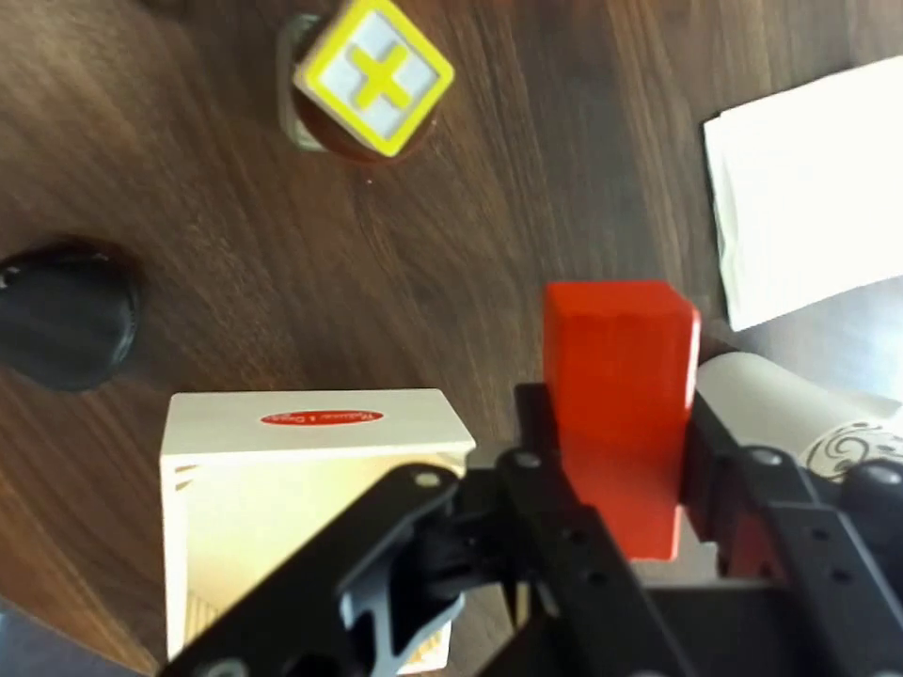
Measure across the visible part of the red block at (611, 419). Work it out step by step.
Actual span ≈ 2.9 cm
Edge pixels: (550, 419), (687, 421)
Span in pixels = √((687 - 550)² + (421 - 419)²) = 137 px
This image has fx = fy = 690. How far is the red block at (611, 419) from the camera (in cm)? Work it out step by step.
Depth = focal length · actual span / span in pixels = 690 · 2.9 / 137 = 14.6 cm
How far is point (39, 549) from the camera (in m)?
0.334
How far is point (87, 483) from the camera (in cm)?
33.0
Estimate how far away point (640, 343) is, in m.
0.142
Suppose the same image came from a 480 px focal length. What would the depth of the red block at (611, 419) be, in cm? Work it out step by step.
Depth = focal length · actual span / span in pixels = 480 · 2.9 / 137 = 10.2 cm
